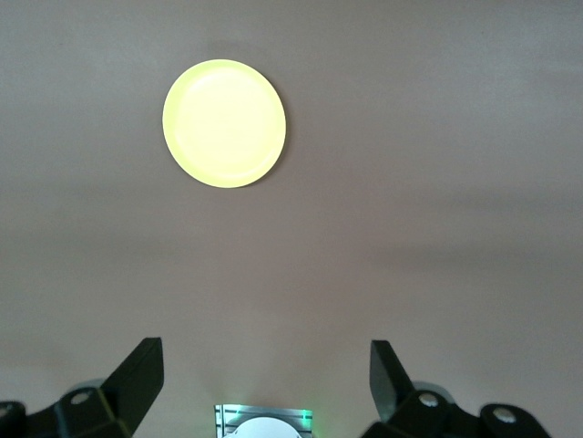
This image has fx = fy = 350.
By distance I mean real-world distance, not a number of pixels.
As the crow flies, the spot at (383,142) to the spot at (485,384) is 492mm.
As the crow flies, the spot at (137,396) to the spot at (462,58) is 554mm.
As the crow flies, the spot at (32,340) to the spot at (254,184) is 548mm.
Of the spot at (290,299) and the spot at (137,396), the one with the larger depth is the spot at (290,299).
